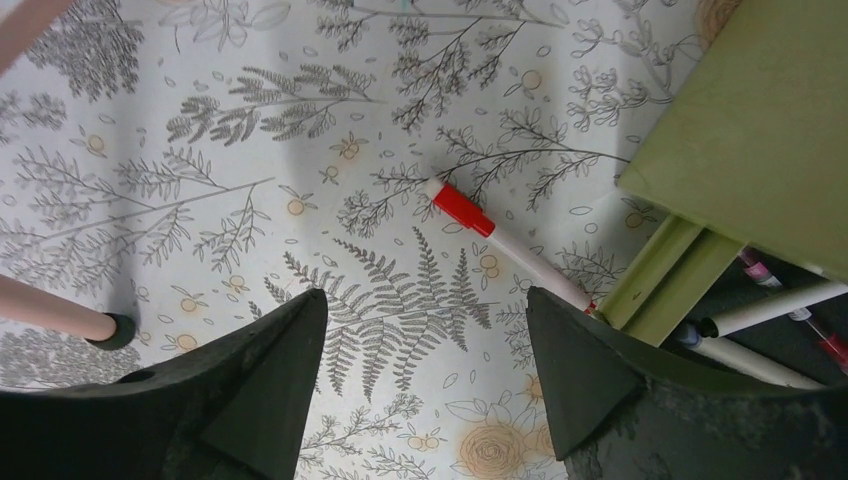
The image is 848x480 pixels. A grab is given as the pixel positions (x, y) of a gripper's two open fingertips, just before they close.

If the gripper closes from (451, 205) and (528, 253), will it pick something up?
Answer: No

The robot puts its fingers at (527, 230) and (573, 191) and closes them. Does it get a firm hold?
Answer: No

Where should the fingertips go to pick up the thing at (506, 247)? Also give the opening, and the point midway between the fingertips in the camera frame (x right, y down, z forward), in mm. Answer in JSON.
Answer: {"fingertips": [[458, 262], [524, 196]], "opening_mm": 48, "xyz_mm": [33, -8, 226]}

